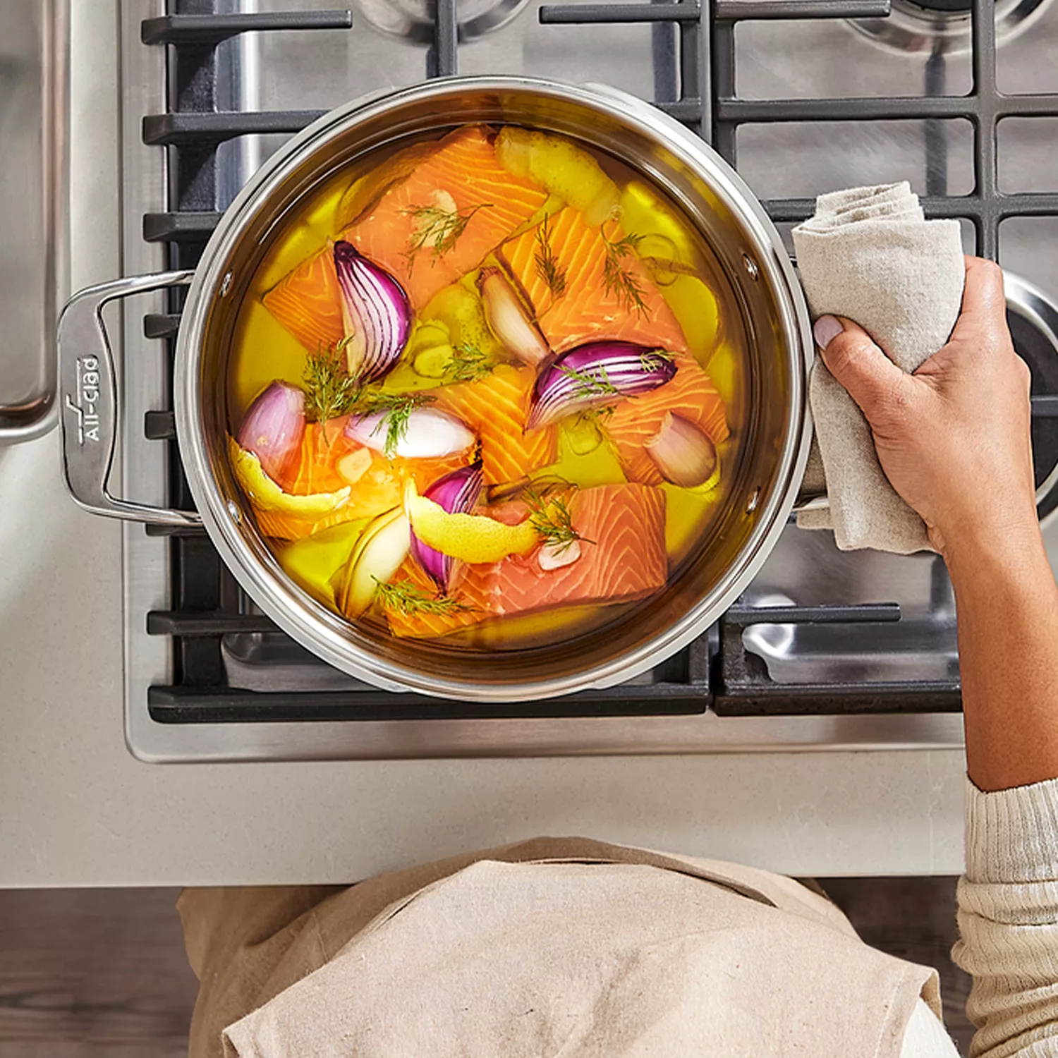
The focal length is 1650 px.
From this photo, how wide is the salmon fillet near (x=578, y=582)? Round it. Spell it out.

Two inches.

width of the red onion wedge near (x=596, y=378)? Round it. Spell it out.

One inch.

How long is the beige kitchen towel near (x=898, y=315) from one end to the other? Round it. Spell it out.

Six inches.

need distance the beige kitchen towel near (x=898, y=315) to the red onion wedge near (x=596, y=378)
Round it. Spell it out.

Five inches.

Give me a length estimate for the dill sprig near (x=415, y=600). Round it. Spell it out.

Two inches.

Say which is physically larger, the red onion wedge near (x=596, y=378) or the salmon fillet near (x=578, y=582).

The salmon fillet.

